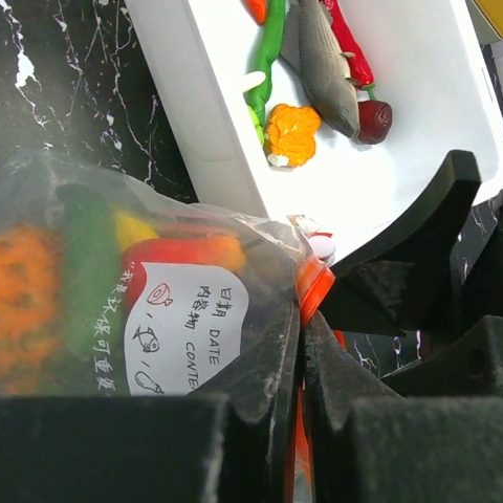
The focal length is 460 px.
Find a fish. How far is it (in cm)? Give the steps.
Position in the image: (313, 55)
Opposite edges: (301, 81), (346, 59)
Span in pixels = √((346 - 301)² + (81 - 59)²) = 50 px
Physical span ≈ 5.7 cm
Distance from the camera = focal length × physical span / span in pixels = 460 × 5.7 / 50 = 52.4 cm
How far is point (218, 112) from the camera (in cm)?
31.3
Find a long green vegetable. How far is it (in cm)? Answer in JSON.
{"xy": [274, 28], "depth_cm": 46.8}
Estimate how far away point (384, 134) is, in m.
0.522
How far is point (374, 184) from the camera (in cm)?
54.8
